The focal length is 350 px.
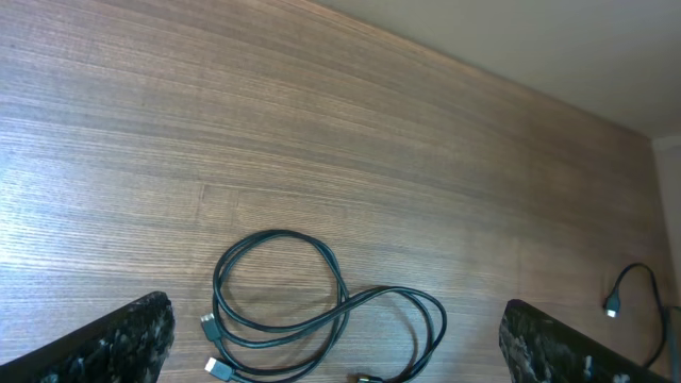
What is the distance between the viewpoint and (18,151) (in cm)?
30.8

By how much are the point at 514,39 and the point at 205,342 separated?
0.588m

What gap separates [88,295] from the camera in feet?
1.011

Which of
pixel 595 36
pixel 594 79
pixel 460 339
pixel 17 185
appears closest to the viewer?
pixel 17 185

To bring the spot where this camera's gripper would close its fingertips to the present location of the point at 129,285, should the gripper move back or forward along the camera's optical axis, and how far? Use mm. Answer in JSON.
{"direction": "forward", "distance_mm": 227}

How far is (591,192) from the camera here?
2.181 feet

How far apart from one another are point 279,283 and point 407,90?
0.332 metres

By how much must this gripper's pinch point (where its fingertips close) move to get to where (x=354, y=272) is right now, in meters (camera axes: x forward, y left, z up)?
(0.327, -0.017, -0.065)

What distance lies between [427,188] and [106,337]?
1.511 feet

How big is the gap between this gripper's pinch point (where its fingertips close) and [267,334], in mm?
306

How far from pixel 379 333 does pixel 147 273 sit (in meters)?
0.267

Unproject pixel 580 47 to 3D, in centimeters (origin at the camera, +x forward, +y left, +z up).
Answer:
(53.3, -37.3, 22.6)

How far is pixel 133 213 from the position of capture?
336mm

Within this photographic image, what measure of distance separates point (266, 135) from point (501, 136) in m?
0.404

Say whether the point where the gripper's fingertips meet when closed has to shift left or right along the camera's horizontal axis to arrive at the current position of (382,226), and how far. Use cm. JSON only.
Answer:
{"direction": "right", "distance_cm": 5.5}

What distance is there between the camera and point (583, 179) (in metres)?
0.662

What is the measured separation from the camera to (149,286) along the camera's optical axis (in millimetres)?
329

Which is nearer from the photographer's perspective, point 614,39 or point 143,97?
point 143,97

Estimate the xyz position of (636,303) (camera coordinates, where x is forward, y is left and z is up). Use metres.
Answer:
(0.656, -0.568, -0.214)

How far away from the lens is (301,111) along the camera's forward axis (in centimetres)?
43.6

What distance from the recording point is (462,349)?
466 mm

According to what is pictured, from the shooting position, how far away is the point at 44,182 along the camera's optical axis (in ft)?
1.020

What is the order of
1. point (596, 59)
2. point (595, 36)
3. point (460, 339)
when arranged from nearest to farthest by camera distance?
point (460, 339) < point (595, 36) < point (596, 59)

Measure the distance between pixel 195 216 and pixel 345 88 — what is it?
25.5 cm

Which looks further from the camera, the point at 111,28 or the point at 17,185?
the point at 111,28

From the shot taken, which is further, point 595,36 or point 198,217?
point 595,36

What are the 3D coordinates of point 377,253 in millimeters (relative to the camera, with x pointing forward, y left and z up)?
(440, -46, -78)
